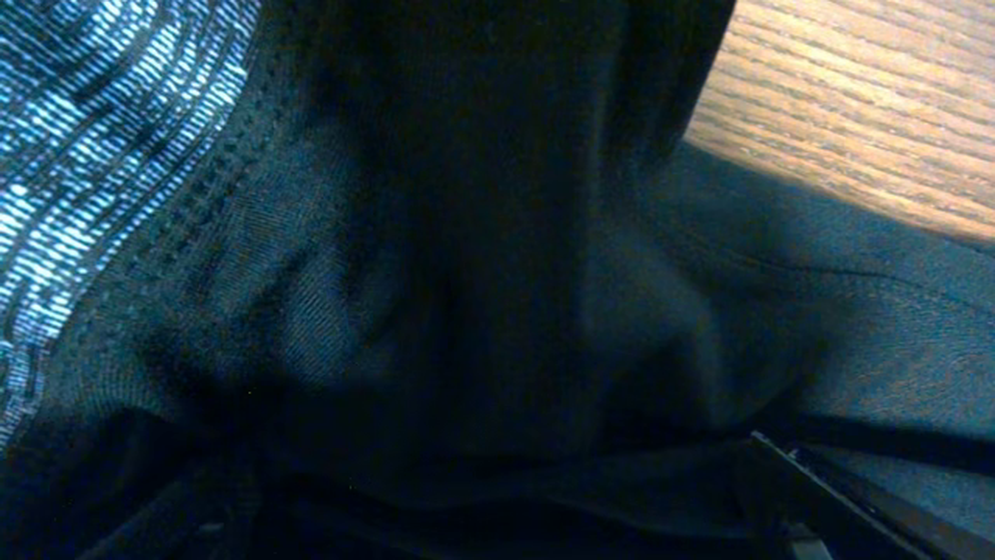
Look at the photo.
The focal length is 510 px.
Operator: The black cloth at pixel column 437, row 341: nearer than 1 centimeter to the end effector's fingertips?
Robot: no
